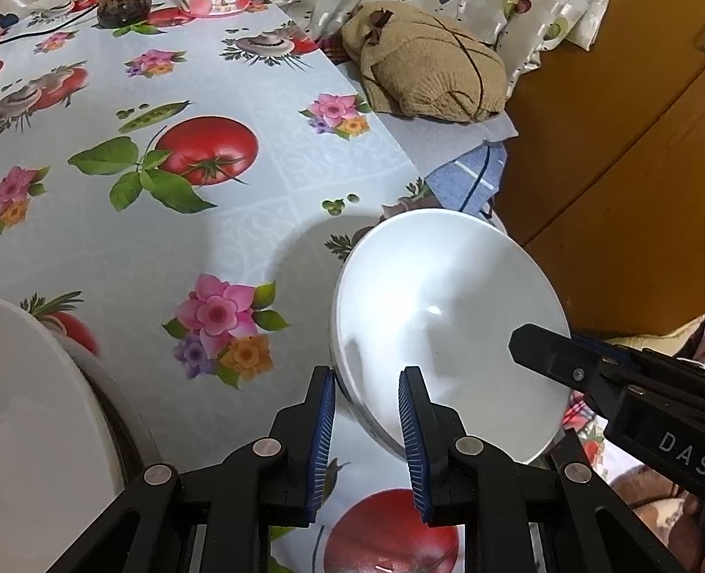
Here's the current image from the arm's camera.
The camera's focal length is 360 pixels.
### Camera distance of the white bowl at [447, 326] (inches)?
About 6.9 in

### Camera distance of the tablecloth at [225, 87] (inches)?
About 9.4 in

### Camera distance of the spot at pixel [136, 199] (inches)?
About 6.9 in

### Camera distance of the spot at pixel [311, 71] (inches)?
About 10.8 in

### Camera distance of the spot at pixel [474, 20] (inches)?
About 23.4 in

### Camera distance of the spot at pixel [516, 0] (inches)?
About 20.0 in

